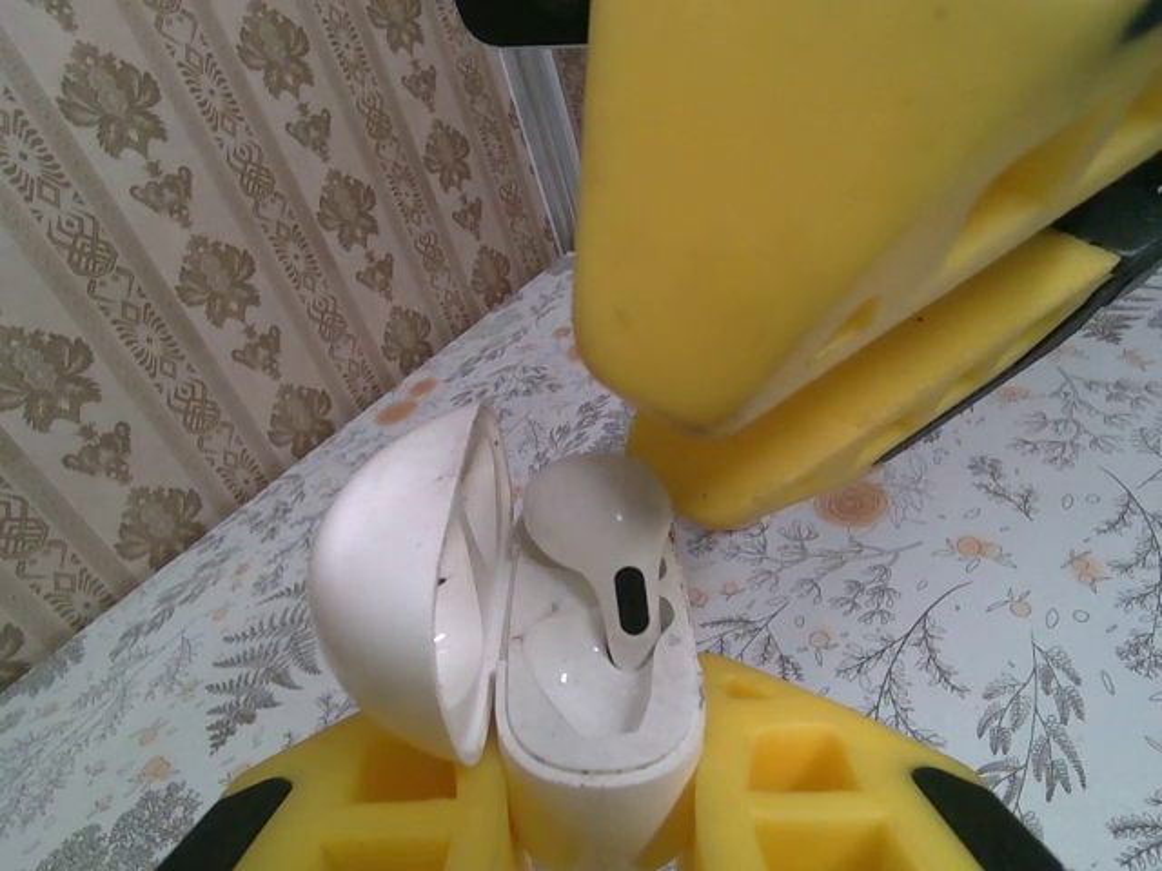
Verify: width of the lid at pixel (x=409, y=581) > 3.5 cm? No.
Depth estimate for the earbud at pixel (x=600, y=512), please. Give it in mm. 77 mm.
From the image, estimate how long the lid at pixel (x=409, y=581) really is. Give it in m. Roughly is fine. 0.03 m.
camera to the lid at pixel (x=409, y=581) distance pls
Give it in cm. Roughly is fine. 6 cm.
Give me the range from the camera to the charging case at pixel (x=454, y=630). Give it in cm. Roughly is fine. 7 cm.
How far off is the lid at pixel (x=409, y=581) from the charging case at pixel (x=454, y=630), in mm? 7 mm.
